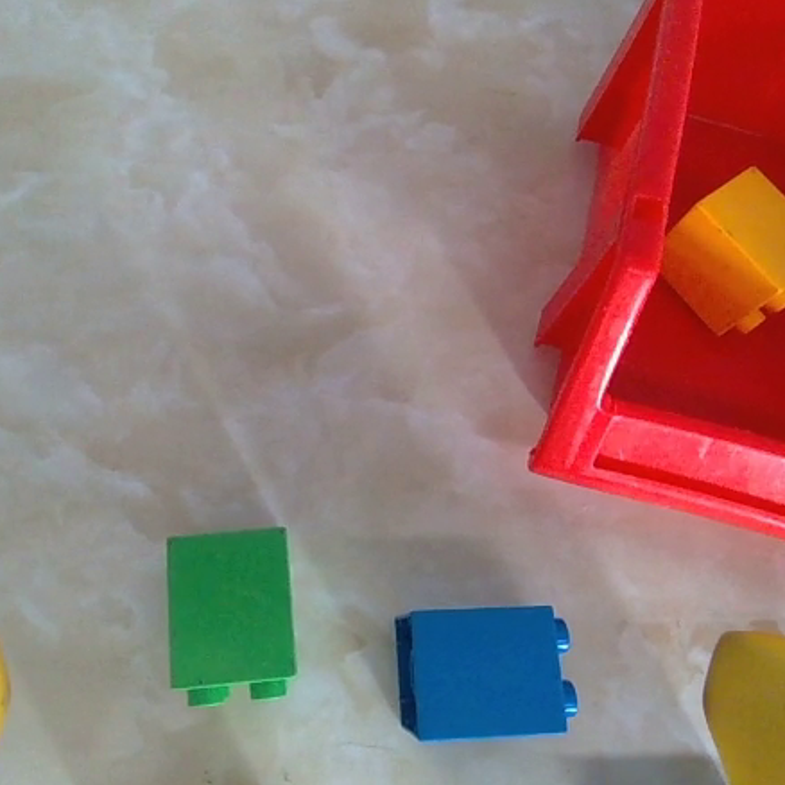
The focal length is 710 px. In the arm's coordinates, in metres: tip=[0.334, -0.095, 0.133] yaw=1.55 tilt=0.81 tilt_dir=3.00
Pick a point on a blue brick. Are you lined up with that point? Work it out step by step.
Blue brick: pixel (484, 672)
Where the gripper would land if lowered straight down: (305, 665)
Error right in the picture ≈ 0.044 m
Error up in the picture ≈ -0.002 m
Picture right, in the arm's axes = (cos(yaw), sin(yaw)) = (cos(1.55), sin(1.55)) = (0.021, 1.000)
Picture up, in the arm's axes = (-sin(yaw), cos(yaw)) = (-1.000, 0.021)
Move = error right · picture right + error up · picture up = 0.044 · (0.021, 1.000) + (-0.002) · (-1.000, 0.021) = (0.003, 0.044) m
New position = tip + move = (0.334, -0.095) + (0.003, 0.044) = (0.337, -0.051) m
Distance to move = √(0.003² + 0.044²) = 0.044 m
Lined up (within 0.02 m)? 0.044 ≥ 0.02, so no
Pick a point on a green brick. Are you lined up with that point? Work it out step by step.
Green brick: pixel (230, 638)
Where the gripper would land if lowered straight down: (305, 665)
Error right in the picture ≈ -0.021 m
Error up in the picture ≈ 0.006 m
Picture right, in the arm's axes = (cos(yaw), sin(yaw)) = (cos(1.55), sin(1.55)) = (0.021, 1.000)
Picture up, in the arm's axes = (-sin(yaw), cos(yaw)) = (-1.000, 0.021)
Move = error right · picture right + error up · picture up = -0.021 · (0.021, 1.000) + 0.006 · (-1.000, 0.021) = (-0.006, -0.021) m
New position = tip + move = (0.334, -0.095) + (-0.006, -0.021) = (0.328, -0.116) m
Distance to move = √((-0.006)² + (-0.021)²) = 0.022 m
Lined up (within 0.02 m)? 0.022 ≥ 0.02, so no
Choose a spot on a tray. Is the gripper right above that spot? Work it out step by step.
Tray: pixel (631, 241)
Where the gripper would land if lowered straight down: (305, 665)
Error right in the picture ≈ 0.072 m
Error up in the picture ≈ 0.097 m
Picture right, in the arm's axes = (cos(yaw), sin(yaw)) = (cos(1.55), sin(1.55)) = (0.021, 1.000)
Picture up, in the arm's axes = (-sin(yaw), cos(yaw)) = (-1.000, 0.021)
Move = error right · picture right + error up · picture up = 0.072 · (0.021, 1.000) + 0.097 · (-1.000, 0.021) = (-0.095, 0.074) m
New position = tip + move = (0.334, -0.095) + (-0.095, 0.074) = (0.239, -0.021) m
Distance to move = √((-0.095)² + 0.074²) = 0.120 m
Lined up (within 0.02 m)? 0.120 ≥ 0.02, so no
